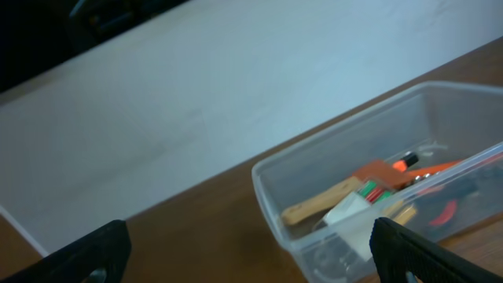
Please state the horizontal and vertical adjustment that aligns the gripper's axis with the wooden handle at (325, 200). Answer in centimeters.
right 10.8 centimeters, down 17.1 centimeters
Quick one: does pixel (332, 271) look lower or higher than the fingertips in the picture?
lower
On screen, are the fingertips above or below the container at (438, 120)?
below
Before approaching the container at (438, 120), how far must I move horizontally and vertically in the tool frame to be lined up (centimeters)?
right 29.5 centimeters, down 7.4 centimeters
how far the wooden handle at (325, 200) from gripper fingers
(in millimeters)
305 millimeters
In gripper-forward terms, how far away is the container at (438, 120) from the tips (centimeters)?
30.4 centimeters
